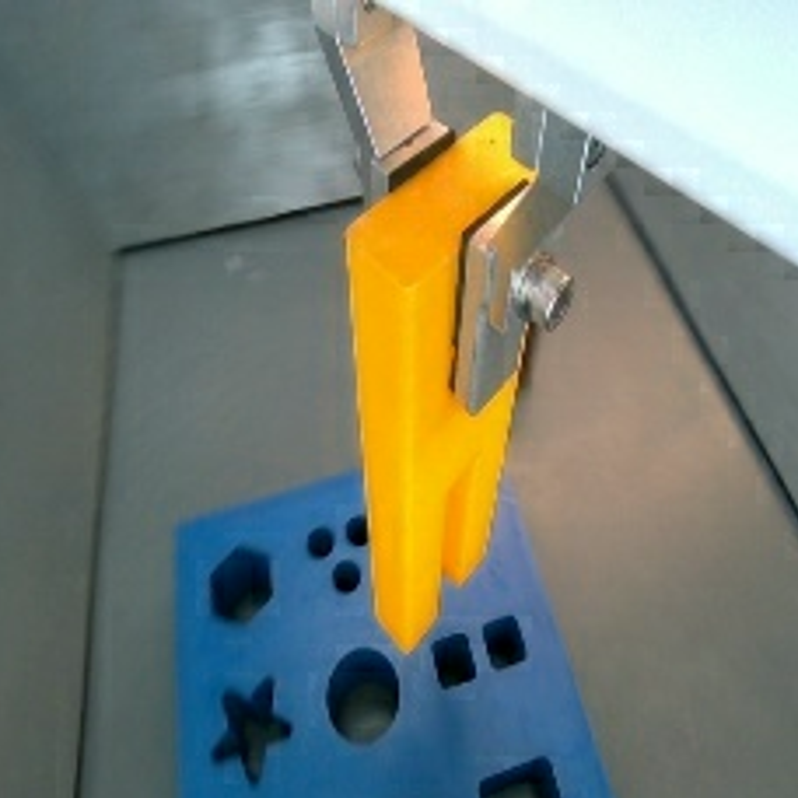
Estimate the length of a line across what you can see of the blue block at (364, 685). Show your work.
True size ~ 23.1 cm
Edge pixels: (180, 685), (572, 685)
Size in the image = 572 - 180 = 392 px
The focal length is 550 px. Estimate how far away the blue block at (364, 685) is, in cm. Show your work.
Distance = focal length * true size / size in the image = 550 * 23.1 / 392 = 32.4 cm
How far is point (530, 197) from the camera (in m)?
0.11
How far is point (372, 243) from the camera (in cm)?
11.7
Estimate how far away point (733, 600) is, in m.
0.40
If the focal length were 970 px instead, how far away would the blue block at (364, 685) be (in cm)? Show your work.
Distance = focal length * true size / size in the image = 970 * 23.1 / 392 = 57.2 cm
